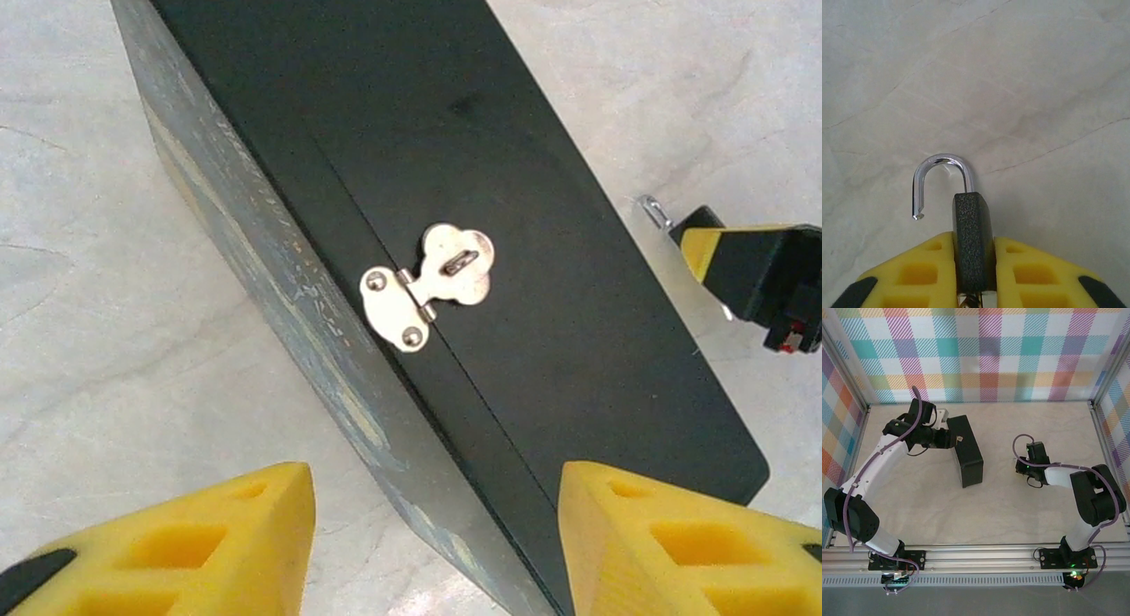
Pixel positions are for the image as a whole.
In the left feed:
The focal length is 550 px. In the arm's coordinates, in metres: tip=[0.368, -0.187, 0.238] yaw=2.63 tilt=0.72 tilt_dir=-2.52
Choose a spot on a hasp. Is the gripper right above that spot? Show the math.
Hasp: at (430, 282)
Where the gripper would land: (296, 420)
Offset right in the picture ≈ 0.011 m
Offset up in the picture ≈ 0.043 m
Picture right, in the arm's axes = (cos(yaw), sin(yaw)) = (cos(2.63), sin(2.63)) = (-0.872, 0.490)
Picture up, in the arm's axes = (-sin(yaw), cos(yaw)) = (-0.490, -0.872)
Move = offset right * picture right + offset up * picture up = 0.011 * (-0.872, 0.490) + 0.043 * (-0.490, -0.872) = (-0.031, -0.032) m
Target = tip + move = (0.368, -0.187) + (-0.031, -0.032) = (0.337, -0.219) m
Length of the move = sqrt((-0.031)^2 + (-0.032)^2) = 0.045 m
Lined up (within 0.02 m)? 0.045 >= 0.02, so no
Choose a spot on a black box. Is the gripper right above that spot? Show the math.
Black box: at (414, 116)
Where the gripper would land: (296, 420)
Offset right in the picture ≈ 0.008 m
Offset up in the picture ≈ 0.088 m
Picture right, in the arm's axes = (cos(yaw), sin(yaw)) = (cos(2.63), sin(2.63)) = (-0.872, 0.490)
Picture up, in the arm's axes = (-sin(yaw), cos(yaw)) = (-0.490, -0.872)
Move = offset right * picture right + offset up * picture up = 0.008 * (-0.872, 0.490) + 0.088 * (-0.490, -0.872) = (-0.050, -0.073) m
Target = tip + move = (0.368, -0.187) + (-0.050, -0.073) = (0.318, -0.260) m
Length of the move = sqrt((-0.050)^2 + (-0.073)^2) = 0.088 m
Lined up (within 0.02 m)? 0.088 >= 0.02, so no
